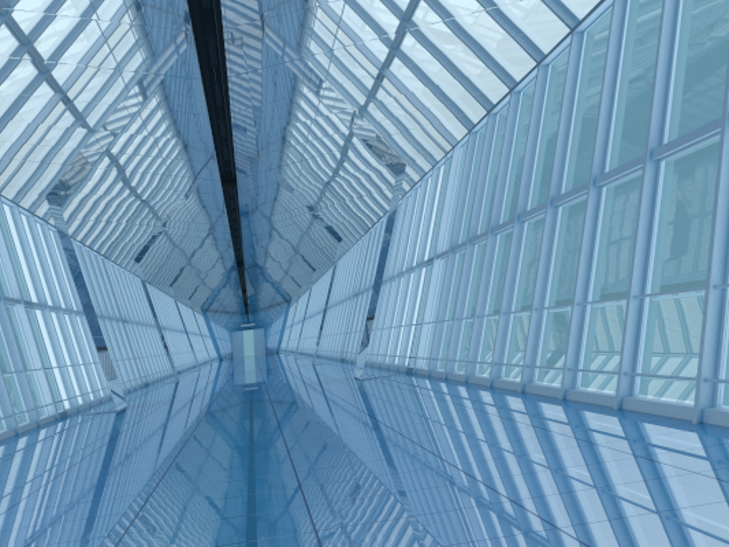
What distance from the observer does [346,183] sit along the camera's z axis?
25956 mm

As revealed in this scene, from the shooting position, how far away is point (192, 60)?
37.0 ft

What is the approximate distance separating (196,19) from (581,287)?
5332 millimetres

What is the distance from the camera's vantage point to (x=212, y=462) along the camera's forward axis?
10908 millimetres

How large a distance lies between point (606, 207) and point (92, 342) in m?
11.9

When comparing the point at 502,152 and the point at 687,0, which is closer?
the point at 502,152

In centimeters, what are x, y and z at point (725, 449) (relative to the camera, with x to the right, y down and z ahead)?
(218, 103, 736)

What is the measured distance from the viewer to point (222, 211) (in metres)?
24.7

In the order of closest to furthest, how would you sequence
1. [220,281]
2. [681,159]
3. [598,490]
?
[598,490] → [681,159] → [220,281]

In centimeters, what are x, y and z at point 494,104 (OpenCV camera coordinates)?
(225, -288, 2035)

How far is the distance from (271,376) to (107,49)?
978 inches

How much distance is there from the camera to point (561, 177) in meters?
15.1

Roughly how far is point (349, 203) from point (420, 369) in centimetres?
764

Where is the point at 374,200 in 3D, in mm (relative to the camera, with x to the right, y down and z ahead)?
(245, -1970, 32314)

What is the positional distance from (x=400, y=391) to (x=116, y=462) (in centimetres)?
701

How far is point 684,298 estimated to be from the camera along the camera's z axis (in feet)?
92.3

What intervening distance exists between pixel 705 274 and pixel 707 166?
3305 mm

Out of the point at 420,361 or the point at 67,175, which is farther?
the point at 420,361

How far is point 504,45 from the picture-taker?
48.8 feet

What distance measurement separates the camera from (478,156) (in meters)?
36.1

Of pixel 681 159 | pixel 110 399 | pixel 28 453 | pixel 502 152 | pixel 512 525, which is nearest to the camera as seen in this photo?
pixel 512 525

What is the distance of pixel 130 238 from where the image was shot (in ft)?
112

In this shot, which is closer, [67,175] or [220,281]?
[67,175]
